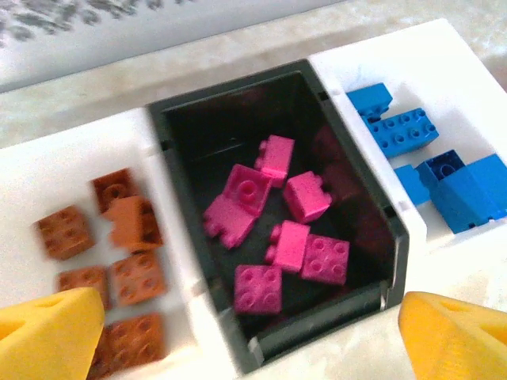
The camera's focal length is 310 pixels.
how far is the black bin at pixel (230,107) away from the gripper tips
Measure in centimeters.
16.4
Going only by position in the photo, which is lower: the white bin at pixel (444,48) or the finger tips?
the finger tips
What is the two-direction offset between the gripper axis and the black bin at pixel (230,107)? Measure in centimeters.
left 1.5, then up 2.8
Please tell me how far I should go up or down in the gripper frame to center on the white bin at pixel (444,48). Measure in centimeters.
up 6.7
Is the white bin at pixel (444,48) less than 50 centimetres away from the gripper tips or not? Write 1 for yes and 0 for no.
1
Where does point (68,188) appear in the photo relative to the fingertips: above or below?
above
